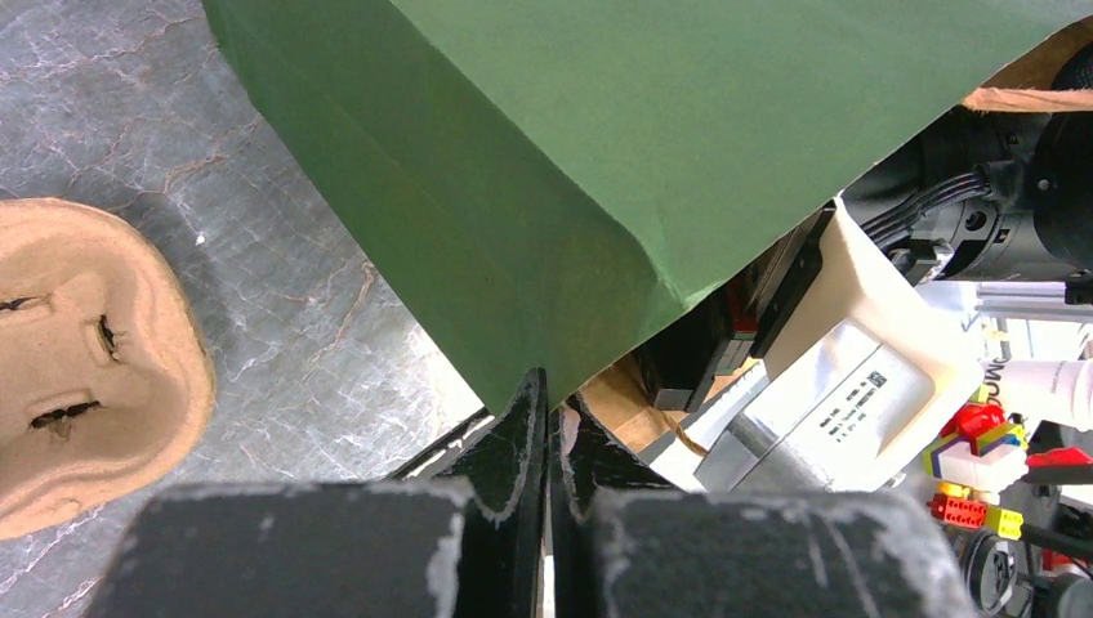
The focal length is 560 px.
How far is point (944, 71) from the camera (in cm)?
11.2
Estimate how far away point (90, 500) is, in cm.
19.1
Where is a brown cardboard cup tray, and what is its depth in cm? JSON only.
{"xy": [90, 361], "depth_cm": 22.1}
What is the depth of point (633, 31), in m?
0.120
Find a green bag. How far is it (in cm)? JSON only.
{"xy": [645, 129], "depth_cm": 11.0}
